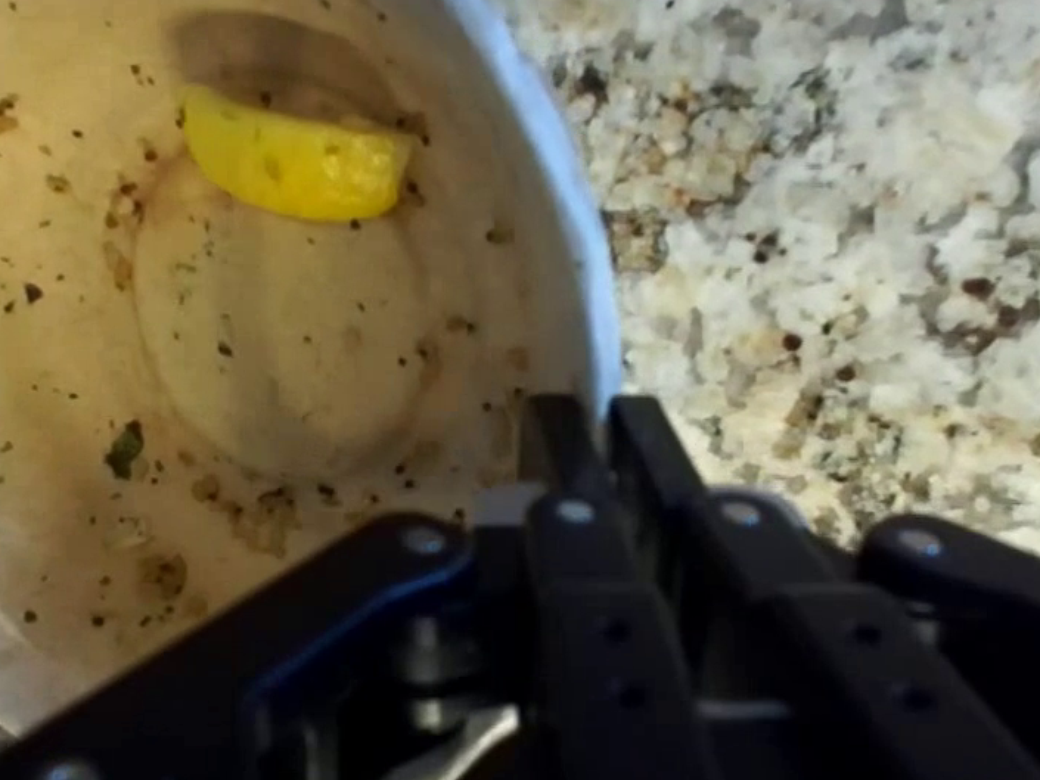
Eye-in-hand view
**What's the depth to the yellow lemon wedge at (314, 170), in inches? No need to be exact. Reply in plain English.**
The z-distance from the camera to the yellow lemon wedge at (314, 170) is 9 in.

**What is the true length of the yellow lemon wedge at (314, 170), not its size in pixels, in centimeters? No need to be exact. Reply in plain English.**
Judging from the image, the yellow lemon wedge at (314, 170) is about 5 cm long.

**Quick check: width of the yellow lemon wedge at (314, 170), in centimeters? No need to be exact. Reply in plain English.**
The yellow lemon wedge at (314, 170) measures 2 cm across.

